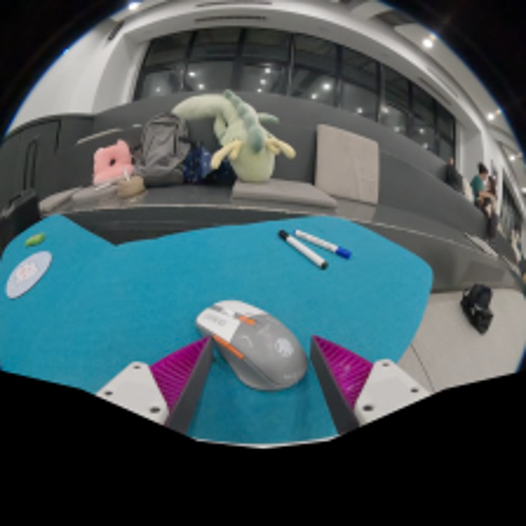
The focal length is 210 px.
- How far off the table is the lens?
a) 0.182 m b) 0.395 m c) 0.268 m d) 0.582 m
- a) 0.182 m
